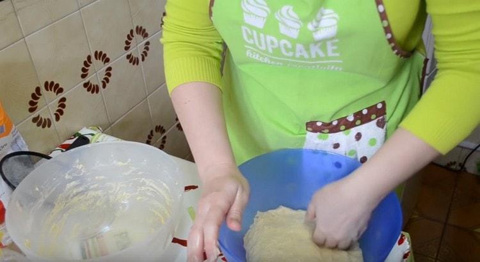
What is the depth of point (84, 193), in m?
0.768
